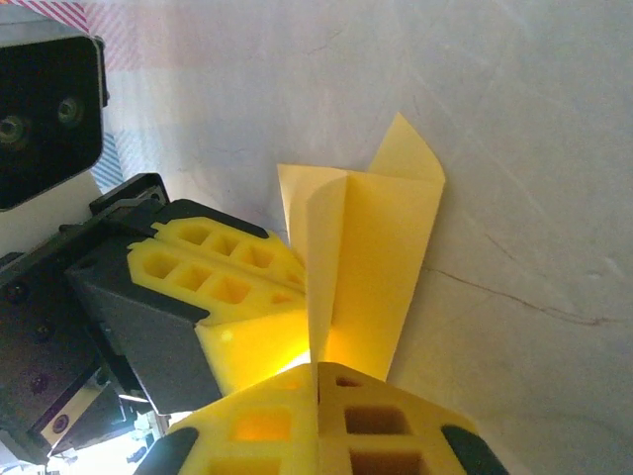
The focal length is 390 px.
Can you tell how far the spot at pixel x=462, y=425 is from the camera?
2.5 in
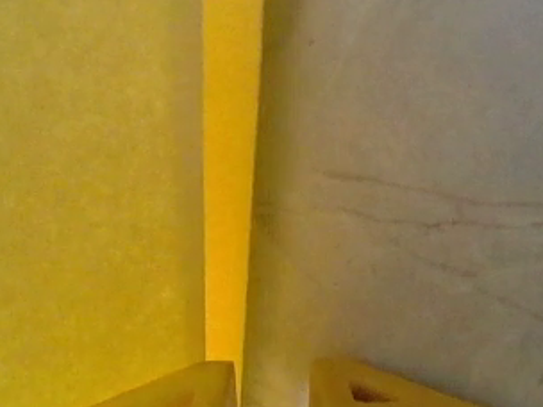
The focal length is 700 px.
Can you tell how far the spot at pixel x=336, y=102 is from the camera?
3.1 in
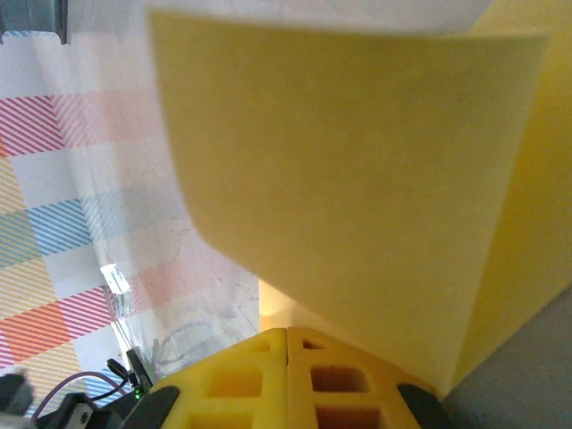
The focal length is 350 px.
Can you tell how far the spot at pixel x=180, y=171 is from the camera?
5.5 in
